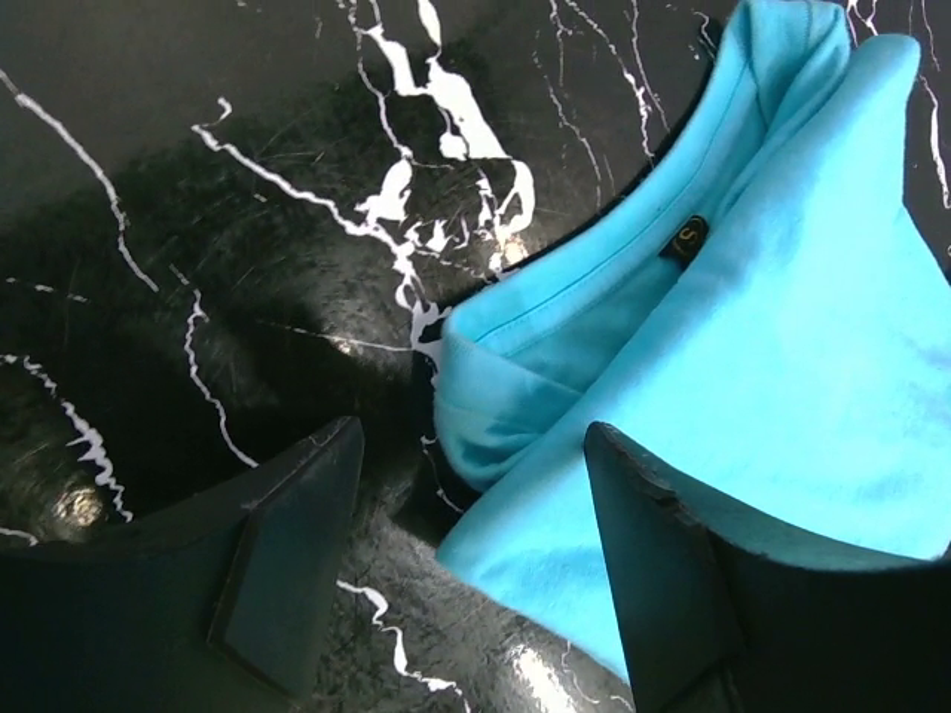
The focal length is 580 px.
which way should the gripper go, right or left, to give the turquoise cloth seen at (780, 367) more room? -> Left.
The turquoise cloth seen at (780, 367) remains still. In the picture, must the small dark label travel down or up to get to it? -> Down.
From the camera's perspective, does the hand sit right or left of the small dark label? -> Left.
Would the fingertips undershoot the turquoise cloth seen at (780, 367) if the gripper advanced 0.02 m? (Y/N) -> Y.
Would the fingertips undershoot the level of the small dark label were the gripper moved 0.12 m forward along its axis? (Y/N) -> N.
